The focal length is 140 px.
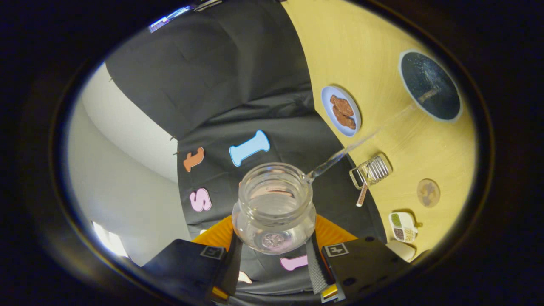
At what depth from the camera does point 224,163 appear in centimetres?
93.8

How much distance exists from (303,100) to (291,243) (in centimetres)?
92.4

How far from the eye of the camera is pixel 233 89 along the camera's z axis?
910mm

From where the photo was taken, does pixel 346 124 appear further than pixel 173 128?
No

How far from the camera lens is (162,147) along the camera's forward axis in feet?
5.189

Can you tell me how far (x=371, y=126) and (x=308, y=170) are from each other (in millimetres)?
449

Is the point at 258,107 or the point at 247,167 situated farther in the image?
the point at 258,107

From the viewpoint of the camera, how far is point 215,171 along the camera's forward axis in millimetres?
935

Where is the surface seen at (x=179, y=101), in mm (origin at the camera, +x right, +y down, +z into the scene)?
(-882, -589, 935)

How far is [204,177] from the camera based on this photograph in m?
0.965

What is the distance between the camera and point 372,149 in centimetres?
33.8

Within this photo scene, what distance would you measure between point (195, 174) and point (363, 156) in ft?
3.836

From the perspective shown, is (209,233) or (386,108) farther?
(386,108)

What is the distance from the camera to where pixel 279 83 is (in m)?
0.875

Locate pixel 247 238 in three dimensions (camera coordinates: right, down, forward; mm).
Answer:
(-23, 75, 95)

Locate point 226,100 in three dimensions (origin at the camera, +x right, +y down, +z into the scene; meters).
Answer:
(-0.415, -0.550, 1.010)

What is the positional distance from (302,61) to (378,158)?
33.01 inches

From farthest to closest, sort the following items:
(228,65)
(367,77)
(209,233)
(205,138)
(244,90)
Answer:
1. (205,138)
2. (244,90)
3. (228,65)
4. (367,77)
5. (209,233)

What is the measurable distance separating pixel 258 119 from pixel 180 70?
0.781 metres

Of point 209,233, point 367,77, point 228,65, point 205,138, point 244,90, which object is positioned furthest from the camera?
point 205,138

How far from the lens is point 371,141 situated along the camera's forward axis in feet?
1.080

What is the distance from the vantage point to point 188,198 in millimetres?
959

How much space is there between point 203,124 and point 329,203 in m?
1.330
